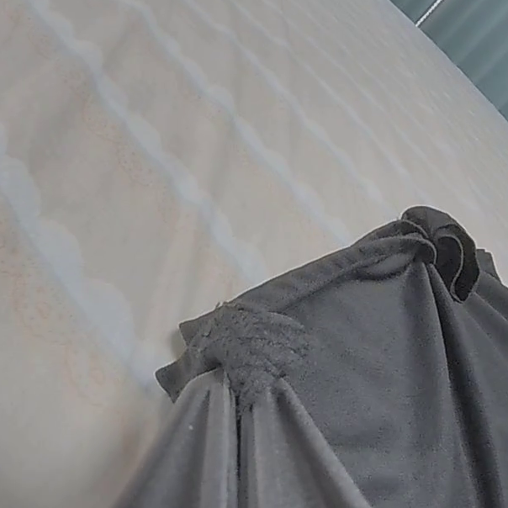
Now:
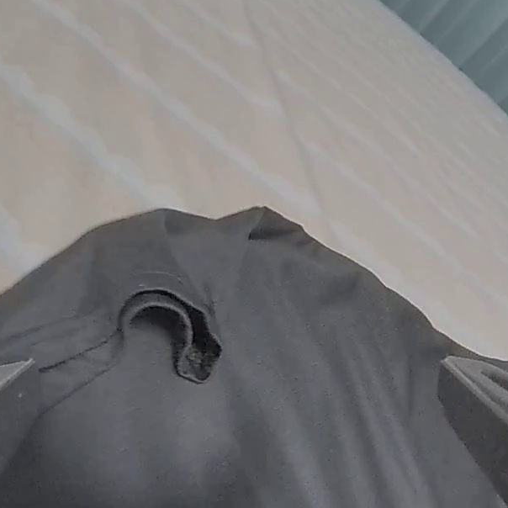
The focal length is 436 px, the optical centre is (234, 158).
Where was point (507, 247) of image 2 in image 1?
out of view
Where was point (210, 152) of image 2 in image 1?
hidden
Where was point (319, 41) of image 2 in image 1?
[480, 158]
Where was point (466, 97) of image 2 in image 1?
out of view
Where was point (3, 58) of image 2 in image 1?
[332, 145]
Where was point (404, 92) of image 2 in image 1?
out of view
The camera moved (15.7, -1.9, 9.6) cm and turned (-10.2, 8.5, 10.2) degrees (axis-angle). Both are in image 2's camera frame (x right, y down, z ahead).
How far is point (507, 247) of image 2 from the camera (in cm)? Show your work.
In image 1: out of view, so can't triangulate
Depth ≈ 47.4 cm
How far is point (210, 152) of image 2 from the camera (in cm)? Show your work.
In image 1: hidden, so can't triangulate
Depth ≈ 28.7 cm
